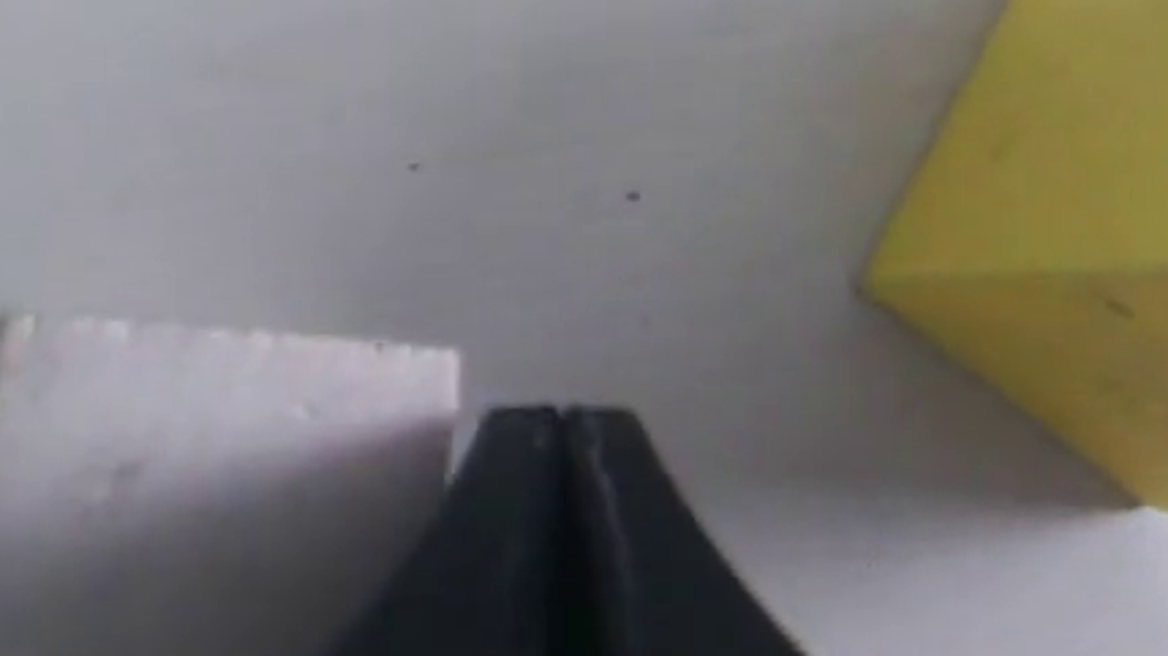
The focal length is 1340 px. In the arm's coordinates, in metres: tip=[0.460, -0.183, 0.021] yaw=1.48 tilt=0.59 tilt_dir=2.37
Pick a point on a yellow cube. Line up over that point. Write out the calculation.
Yellow cube: pixel (1166, 219)
Where the gripper would land: (427, 448)
Gap right in the image: about 0.062 m
Gap up in the image: about 0.027 m
Image right, in the arm's axes = (cos(yaw), sin(yaw)) = (cos(1.48), sin(1.48)) = (0.091, 0.996)
Image up, in the arm's axes = (-sin(yaw), cos(yaw)) = (-0.996, 0.091)
Move = gap right * image right + gap up * image up = 0.062 * (0.091, 0.996) + 0.027 * (-0.996, 0.091) = (-0.021, 0.064) m
Target = tip + move = (0.460, -0.183) + (-0.021, 0.064) = (0.439, -0.119) m
Length of the move = sqrt((-0.021)^2 + 0.064^2) = 0.067 m
Lined up to begin with (within 0.02 m)? 0.067 >= 0.02, so no
